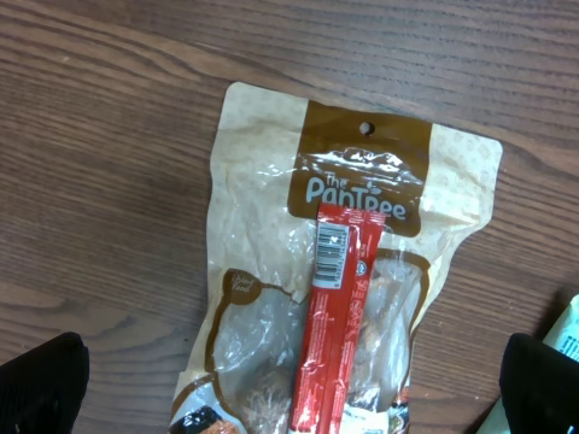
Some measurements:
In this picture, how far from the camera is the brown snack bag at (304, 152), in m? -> Approximately 0.20 meters.
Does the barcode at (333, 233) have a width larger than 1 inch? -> Nope.
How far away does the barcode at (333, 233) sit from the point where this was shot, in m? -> Approximately 0.20 meters.
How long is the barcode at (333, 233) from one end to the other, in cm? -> Approximately 3 centimeters.
